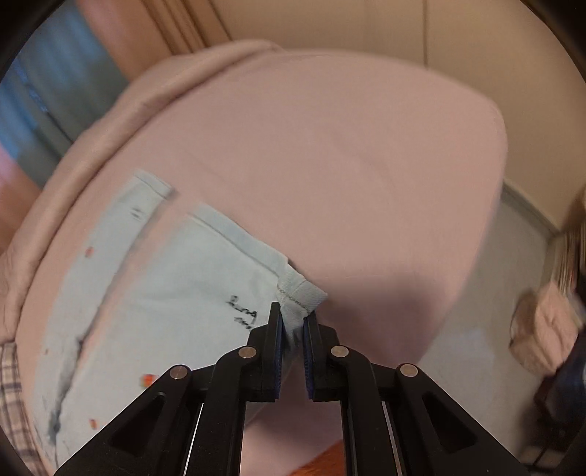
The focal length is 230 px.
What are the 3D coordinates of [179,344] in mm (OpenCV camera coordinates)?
(-62, 52, 107)

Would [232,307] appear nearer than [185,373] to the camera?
No

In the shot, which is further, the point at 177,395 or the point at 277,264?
the point at 277,264

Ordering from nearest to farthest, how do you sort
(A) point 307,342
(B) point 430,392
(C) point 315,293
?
(B) point 430,392
(A) point 307,342
(C) point 315,293

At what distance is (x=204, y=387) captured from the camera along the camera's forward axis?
0.187 ft

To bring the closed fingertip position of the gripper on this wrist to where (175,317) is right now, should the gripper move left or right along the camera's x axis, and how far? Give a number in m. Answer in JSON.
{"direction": "left", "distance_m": 0.067}

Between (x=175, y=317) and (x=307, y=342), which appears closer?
(x=307, y=342)

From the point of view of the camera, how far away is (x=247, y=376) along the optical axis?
6.4 centimetres

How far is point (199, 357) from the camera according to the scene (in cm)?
10.2

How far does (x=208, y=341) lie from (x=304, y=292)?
0.182ft

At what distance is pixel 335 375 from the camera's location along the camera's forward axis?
2.52 inches

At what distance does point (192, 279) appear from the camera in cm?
12.0

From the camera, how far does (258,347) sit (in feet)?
0.254

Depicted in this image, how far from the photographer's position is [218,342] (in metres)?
0.104

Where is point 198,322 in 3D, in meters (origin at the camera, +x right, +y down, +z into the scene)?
(-0.050, 0.038, 0.110)

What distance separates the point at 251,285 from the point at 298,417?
73 mm

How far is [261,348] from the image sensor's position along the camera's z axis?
77 mm

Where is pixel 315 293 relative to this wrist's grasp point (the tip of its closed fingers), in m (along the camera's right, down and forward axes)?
(0.010, -0.017, -0.025)

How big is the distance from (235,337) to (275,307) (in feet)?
0.086

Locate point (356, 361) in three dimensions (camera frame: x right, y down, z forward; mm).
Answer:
(20, 35, 65)

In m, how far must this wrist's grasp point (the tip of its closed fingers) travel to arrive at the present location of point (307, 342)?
0.048

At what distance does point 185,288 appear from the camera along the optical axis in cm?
11.9

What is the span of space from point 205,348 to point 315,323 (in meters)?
0.059

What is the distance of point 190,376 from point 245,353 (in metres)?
0.021

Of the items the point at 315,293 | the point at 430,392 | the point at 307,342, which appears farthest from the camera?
the point at 315,293

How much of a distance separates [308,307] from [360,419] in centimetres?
6.1
